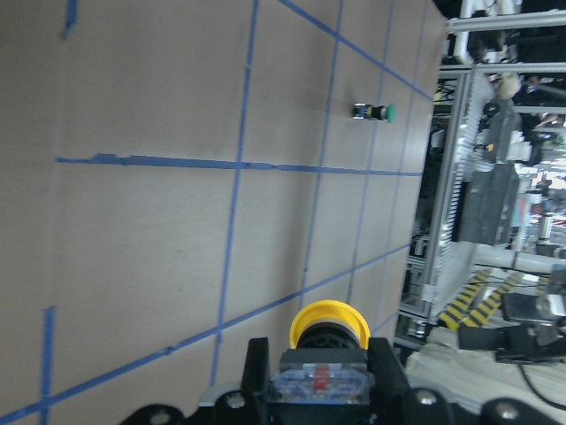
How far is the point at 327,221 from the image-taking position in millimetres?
917

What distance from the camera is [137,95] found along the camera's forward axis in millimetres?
452

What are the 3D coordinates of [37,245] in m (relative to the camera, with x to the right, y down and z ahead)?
(-0.235, 0.032, 0.385)

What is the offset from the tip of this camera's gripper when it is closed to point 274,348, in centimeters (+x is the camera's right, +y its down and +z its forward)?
(-3.8, 22.7, 69.5)

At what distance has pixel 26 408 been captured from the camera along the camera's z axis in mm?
405

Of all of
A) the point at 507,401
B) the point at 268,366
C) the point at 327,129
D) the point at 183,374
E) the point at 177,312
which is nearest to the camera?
the point at 507,401

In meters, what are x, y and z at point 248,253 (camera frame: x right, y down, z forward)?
(-0.067, 0.072, 0.705)

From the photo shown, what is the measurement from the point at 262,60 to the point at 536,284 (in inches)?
19.00

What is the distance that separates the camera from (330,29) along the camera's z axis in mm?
799

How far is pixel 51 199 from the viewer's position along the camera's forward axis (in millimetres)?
389

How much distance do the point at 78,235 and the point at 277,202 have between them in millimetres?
394

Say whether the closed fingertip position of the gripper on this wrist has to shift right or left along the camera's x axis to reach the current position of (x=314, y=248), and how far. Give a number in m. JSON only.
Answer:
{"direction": "right", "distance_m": 0.048}

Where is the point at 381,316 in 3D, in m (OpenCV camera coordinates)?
(0.304, 0.336, 1.315)

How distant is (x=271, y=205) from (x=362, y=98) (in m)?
0.368

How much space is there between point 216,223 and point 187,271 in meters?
0.083

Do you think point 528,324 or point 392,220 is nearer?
point 528,324

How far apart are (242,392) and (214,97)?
497mm

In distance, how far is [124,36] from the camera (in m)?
0.424

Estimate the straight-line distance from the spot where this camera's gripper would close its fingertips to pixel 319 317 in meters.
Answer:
0.032

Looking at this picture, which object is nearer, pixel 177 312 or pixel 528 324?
pixel 528 324

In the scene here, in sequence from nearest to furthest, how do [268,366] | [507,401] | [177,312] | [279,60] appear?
[507,401]
[268,366]
[177,312]
[279,60]

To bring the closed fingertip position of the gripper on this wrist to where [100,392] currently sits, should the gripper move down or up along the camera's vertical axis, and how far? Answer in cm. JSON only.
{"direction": "down", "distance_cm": 15.5}

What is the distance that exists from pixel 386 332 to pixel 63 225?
1194mm

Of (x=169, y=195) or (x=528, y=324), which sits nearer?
(x=528, y=324)

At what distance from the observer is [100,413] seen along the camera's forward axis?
1.599 ft

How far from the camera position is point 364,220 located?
106.8 cm

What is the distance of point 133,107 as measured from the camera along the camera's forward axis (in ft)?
1.476
